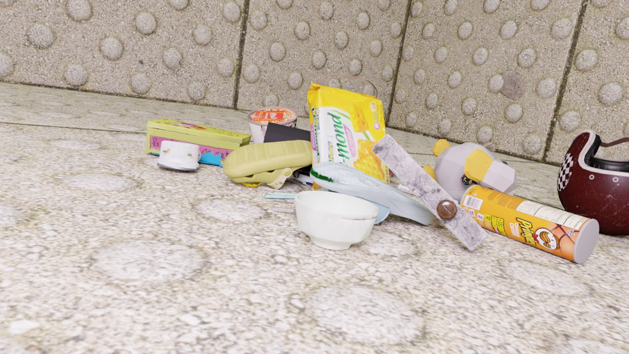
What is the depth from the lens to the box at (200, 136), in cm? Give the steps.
Opposite edges: (147, 125), (248, 143)
Physical size parallel to the image plane: about 24.4 cm
Size in the image = sqrt((248 - 147)^2 + (143 - 125)^2) = 103 px
Focal length: about 450 px
Depth = focal length * physical size / size in the image = 450 * 24.4 / 103 = 106.6 cm
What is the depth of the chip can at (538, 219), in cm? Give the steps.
Opposite edges: (461, 204), (596, 244)
Physical size parallel to the image plane: about 24.8 cm
Size in the image = sqrt((596 - 461)^2 + (244 - 204)^2) = 141 px
Depth = focal length * physical size / size in the image = 450 * 24.8 / 141 = 79.1 cm
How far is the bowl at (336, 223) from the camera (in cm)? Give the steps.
Opposite edges: (295, 212), (378, 212)
Physical size parallel to the image plane: about 11.4 cm
Size in the image = 378 - 295 = 83 px
Depth = focal length * physical size / size in the image = 450 * 11.4 / 83 = 61.8 cm
